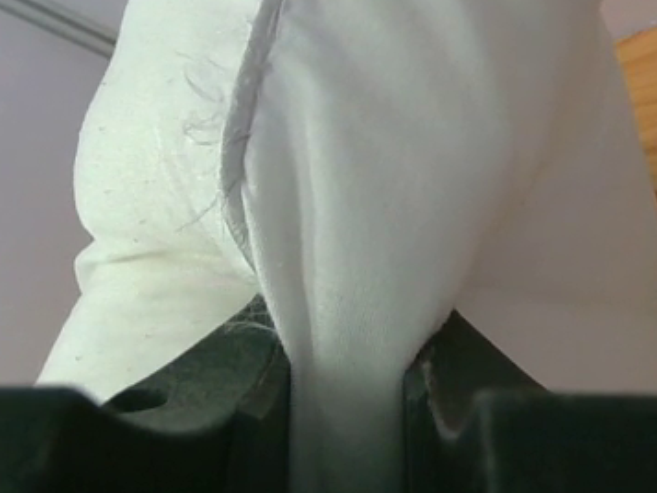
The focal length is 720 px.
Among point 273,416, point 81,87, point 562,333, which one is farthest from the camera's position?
point 81,87

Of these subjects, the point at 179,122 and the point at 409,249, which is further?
the point at 179,122

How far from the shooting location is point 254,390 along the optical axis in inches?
3.18

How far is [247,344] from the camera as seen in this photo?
9.7cm

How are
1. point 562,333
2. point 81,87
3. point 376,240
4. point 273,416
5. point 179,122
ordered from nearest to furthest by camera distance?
point 273,416 < point 376,240 < point 179,122 < point 562,333 < point 81,87

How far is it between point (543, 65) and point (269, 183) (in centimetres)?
4.8

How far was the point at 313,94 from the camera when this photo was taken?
0.10 metres

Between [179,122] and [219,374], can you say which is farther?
[179,122]

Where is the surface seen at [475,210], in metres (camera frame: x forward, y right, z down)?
(0.101, 0.021, -0.005)

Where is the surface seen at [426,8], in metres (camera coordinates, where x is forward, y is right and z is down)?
(0.105, 0.015, -0.036)

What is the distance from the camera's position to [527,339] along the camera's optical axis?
13.5 centimetres

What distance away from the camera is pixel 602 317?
15.1 centimetres

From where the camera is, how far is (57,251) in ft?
3.10

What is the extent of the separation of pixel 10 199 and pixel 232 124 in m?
0.90

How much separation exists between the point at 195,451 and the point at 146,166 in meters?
0.08

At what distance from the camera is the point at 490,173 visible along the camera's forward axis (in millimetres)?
101

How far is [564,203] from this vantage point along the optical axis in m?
0.14

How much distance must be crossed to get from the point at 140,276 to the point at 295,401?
55 millimetres

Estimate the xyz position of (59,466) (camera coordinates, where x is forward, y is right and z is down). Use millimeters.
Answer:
(37, -13, 10)

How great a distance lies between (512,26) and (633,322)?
0.273ft

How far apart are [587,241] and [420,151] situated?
0.07 m

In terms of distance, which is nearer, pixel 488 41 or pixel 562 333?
pixel 488 41

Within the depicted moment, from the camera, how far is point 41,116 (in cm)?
93.5
